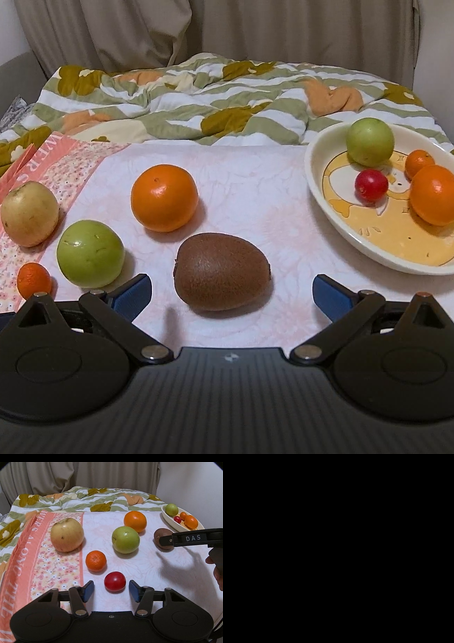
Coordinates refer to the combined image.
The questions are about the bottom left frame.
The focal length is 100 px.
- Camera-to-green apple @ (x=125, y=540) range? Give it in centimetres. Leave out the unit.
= 17.9
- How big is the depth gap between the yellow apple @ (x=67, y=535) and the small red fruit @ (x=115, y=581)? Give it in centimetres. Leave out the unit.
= 2.3
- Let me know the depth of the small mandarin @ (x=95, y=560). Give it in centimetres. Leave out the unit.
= 16.5
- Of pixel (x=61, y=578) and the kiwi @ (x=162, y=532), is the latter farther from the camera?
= Yes
